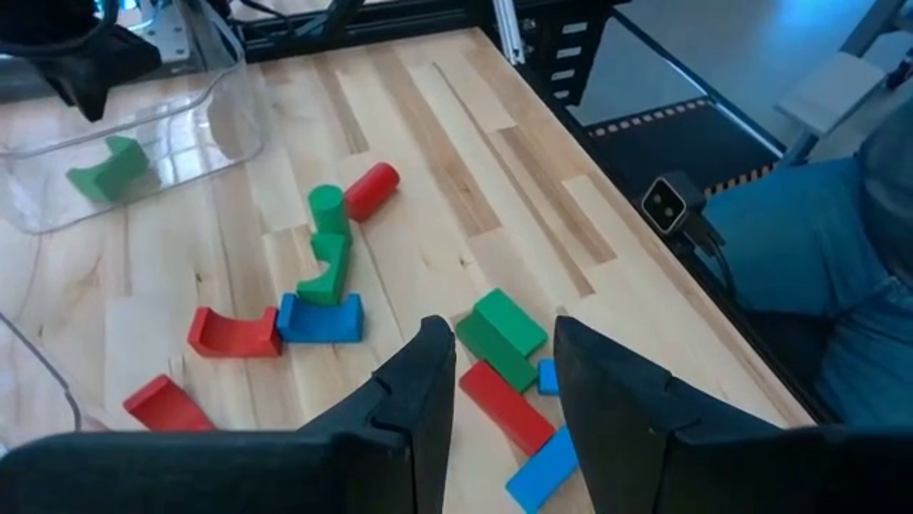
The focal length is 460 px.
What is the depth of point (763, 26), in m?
2.42
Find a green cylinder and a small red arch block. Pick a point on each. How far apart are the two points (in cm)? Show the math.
Green cylinder: pixel (328, 197), depth ≈ 38.7 cm
Small red arch block: pixel (223, 336), depth ≈ 35.7 cm
Offset in the image plane ≈ 13.4 cm
Depth offset = 38.7 - 35.7 = 3.0 cm
Distance = sqrt(offset in the image plane^2 + depth offset^2) = sqrt(13.4^2 + 3.0^2) = 13.7 cm
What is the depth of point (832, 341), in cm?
71.6
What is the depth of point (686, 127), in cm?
186.3
